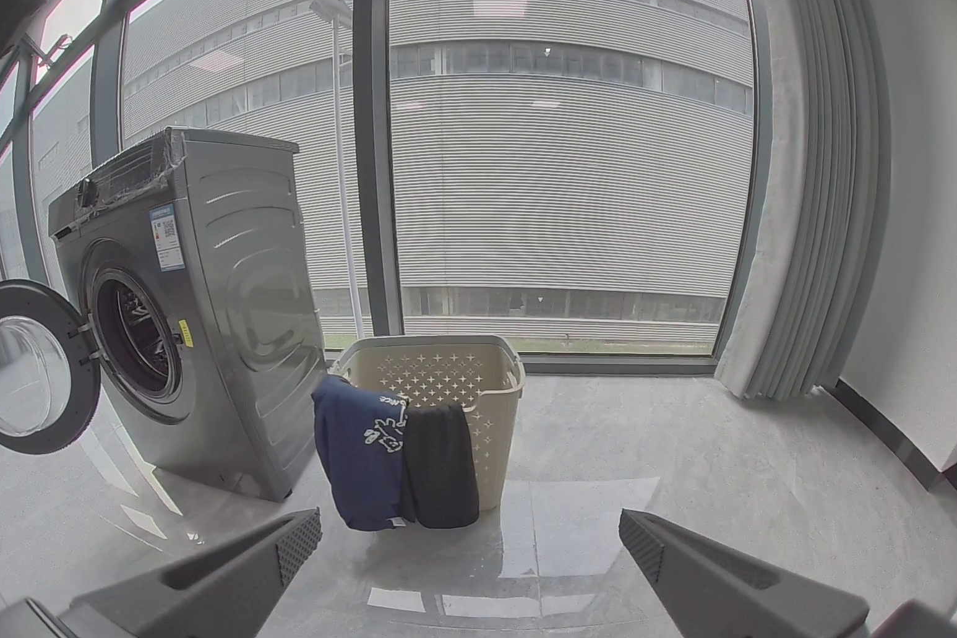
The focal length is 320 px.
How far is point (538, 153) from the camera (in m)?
0.995
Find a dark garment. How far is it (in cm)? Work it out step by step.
Pixel: (438, 452)
Opposite edges: (403, 465), (473, 465)
Size in pixels = 473 − 403 = 70 px
Real size ≈ 12.9 cm
Distance from the camera = focal length × real size / size in pixels = 320 × 12.9 / 70 = 59.0 cm
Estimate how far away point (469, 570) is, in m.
0.579
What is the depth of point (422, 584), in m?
0.550
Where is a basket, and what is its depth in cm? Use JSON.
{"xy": [433, 370], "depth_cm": 79.5}
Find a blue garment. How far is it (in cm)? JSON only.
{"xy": [359, 426], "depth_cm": 52.0}
